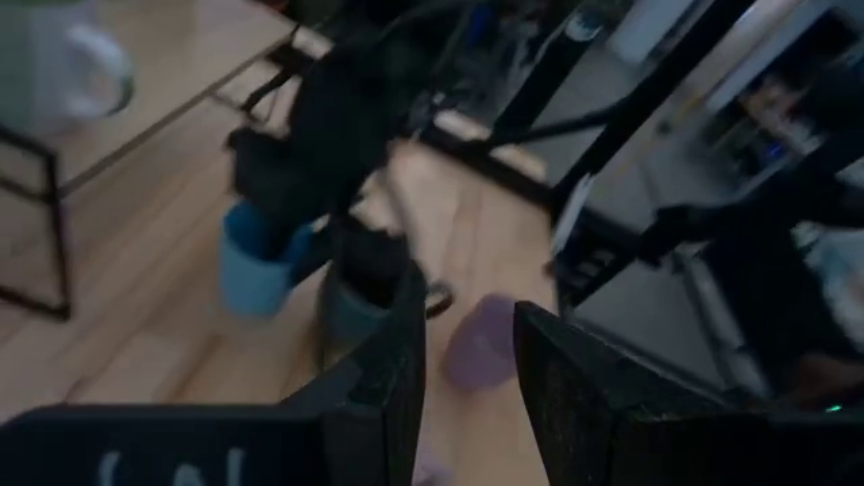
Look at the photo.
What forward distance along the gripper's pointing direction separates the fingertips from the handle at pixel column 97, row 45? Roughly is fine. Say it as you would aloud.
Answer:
nineteen centimetres
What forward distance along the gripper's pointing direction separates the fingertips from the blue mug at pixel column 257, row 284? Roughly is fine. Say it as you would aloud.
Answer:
twenty-seven centimetres
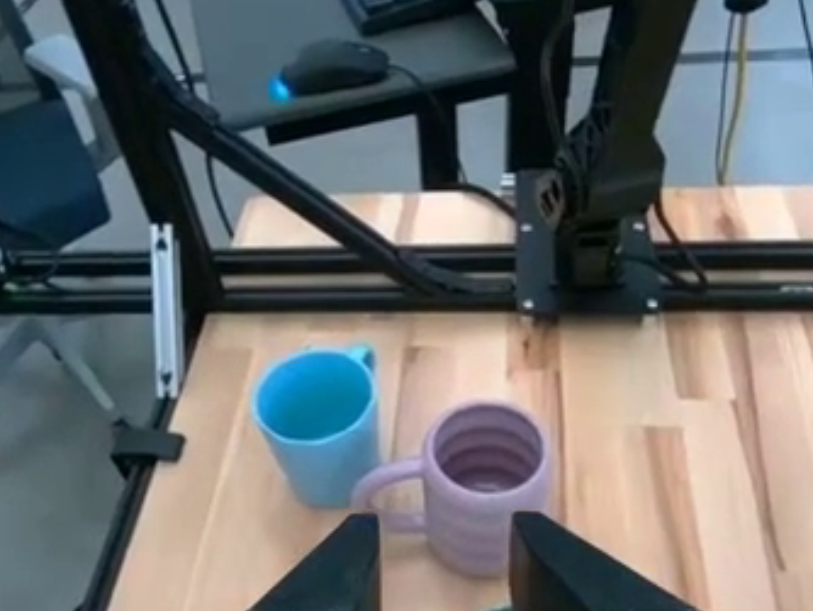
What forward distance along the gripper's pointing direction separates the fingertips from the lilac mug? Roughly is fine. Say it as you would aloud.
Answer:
forty-one centimetres
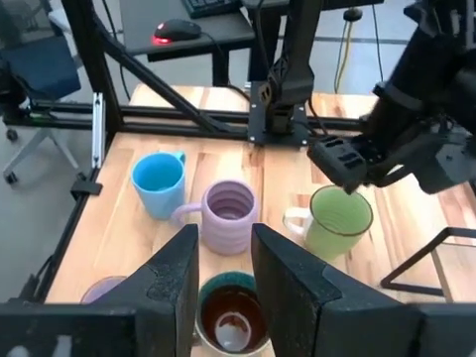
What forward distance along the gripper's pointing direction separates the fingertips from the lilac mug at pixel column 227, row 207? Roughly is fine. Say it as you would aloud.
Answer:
thirty-eight centimetres
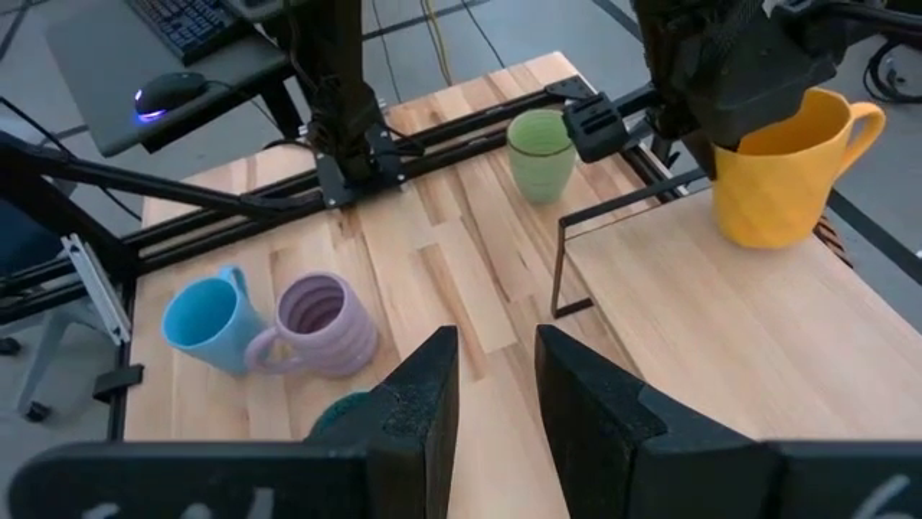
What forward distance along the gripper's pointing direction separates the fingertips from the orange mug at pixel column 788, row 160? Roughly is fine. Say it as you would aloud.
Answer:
twenty-two centimetres
